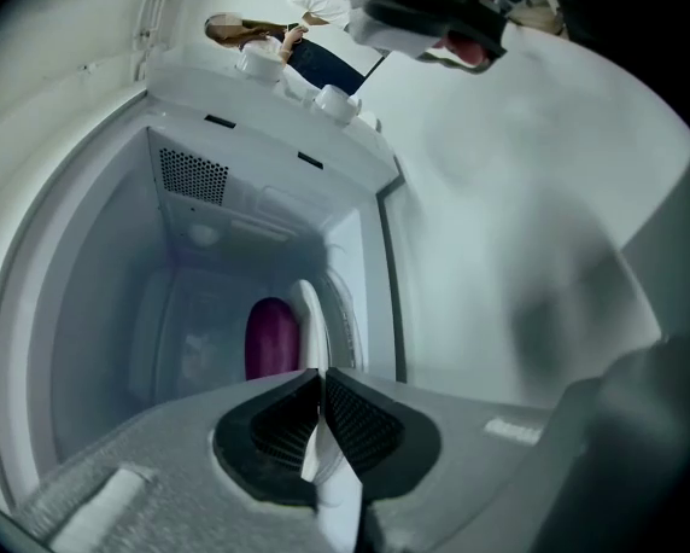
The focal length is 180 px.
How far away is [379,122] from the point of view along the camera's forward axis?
235mm

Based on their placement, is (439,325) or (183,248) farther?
(183,248)

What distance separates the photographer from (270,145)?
119mm

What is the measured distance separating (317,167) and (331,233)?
0.065 meters

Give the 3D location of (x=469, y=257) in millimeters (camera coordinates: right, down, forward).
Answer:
(93, -14, 124)

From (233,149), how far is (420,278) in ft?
0.587

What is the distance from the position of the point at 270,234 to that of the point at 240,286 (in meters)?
0.114

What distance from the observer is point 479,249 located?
0.390 feet

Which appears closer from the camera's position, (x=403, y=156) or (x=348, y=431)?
(x=348, y=431)

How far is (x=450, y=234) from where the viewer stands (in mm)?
138

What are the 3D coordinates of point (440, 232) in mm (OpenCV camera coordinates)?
(81, -37, 146)

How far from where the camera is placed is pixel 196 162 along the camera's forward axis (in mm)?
97

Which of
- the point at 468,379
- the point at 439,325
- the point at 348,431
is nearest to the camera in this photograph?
the point at 348,431

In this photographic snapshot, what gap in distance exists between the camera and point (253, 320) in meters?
0.147

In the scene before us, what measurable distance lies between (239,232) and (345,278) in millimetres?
126

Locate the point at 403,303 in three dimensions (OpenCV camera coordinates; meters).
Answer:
(0.053, 0.024, 0.162)

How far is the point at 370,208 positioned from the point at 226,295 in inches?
9.03

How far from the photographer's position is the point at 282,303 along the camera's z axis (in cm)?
15.2

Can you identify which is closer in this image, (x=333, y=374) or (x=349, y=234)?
(x=333, y=374)

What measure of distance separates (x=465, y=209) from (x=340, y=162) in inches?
4.54

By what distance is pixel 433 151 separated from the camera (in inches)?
6.26

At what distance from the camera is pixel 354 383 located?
89 mm

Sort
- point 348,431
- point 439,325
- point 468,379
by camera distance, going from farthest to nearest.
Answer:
point 439,325, point 468,379, point 348,431
